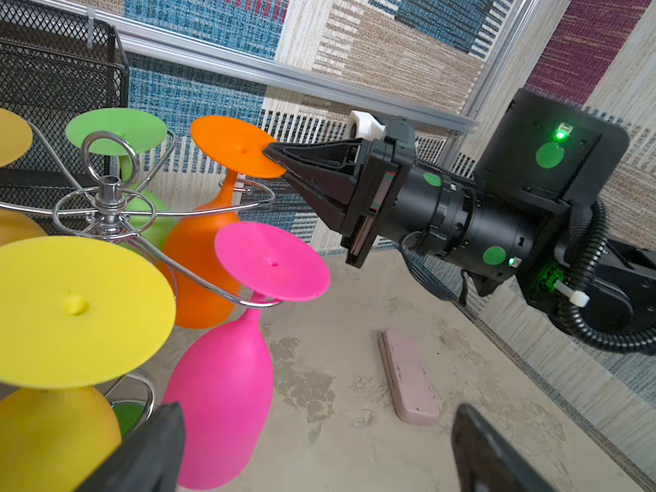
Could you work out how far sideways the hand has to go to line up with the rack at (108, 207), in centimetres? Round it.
About 13 centimetres left.

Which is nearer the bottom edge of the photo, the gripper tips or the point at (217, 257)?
The gripper tips are nearer the bottom of the photo than the point at (217, 257).

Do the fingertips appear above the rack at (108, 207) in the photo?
No.

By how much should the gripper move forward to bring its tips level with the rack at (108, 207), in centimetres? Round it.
Roughly 13 centimetres ahead of the tips.

